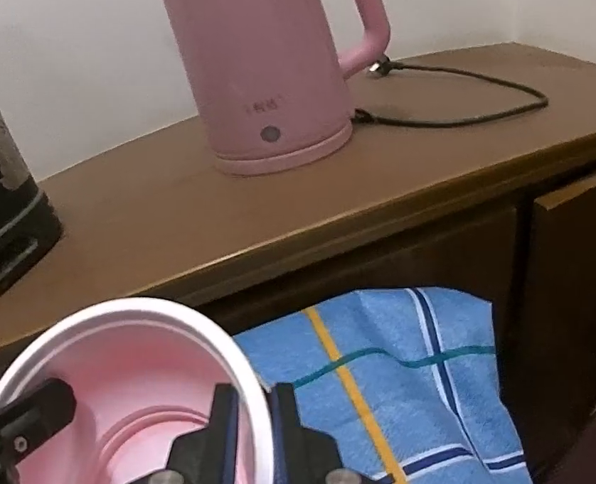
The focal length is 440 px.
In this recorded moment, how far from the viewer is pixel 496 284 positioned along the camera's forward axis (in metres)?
0.38

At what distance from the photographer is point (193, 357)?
14.0 centimetres

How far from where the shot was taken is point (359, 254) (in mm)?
316

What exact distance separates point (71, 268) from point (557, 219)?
1.377ft

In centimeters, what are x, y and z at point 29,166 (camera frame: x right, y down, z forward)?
(-40.2, -12.6, 56.8)

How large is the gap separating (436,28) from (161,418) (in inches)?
28.53

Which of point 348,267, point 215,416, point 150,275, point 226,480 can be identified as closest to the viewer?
point 226,480

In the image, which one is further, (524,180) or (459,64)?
(459,64)

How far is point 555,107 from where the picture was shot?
0.39 metres

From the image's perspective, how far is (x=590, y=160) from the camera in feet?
1.12

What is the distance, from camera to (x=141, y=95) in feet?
1.90

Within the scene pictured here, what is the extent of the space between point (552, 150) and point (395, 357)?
0.23 meters

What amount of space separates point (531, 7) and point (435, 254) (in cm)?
59.3

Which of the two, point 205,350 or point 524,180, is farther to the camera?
point 524,180

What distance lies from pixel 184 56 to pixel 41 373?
309mm

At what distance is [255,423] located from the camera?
10.1 cm

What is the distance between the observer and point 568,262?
1.238 feet

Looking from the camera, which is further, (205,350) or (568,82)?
(568,82)

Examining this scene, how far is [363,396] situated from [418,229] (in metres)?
0.15

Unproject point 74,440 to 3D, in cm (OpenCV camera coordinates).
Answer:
(-8.7, 7.7, 14.2)

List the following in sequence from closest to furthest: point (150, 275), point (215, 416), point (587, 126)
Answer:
point (215, 416), point (150, 275), point (587, 126)

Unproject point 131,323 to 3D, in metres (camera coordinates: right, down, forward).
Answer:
(-0.057, 0.028, 0.140)

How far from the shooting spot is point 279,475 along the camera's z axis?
0.267 ft
